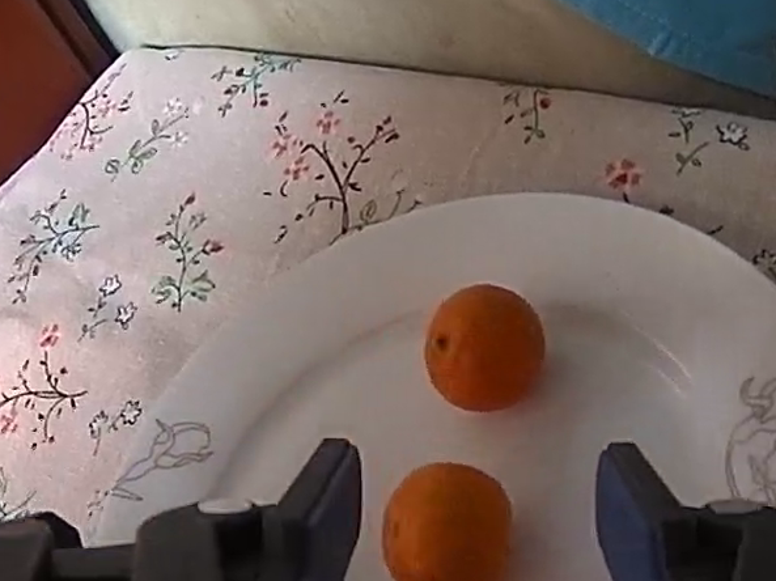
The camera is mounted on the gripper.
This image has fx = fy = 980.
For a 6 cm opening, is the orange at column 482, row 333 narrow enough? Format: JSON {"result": true}
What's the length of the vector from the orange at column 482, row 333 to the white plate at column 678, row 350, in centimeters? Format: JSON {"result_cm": 4.8}
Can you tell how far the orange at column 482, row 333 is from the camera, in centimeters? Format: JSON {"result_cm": 23.8}
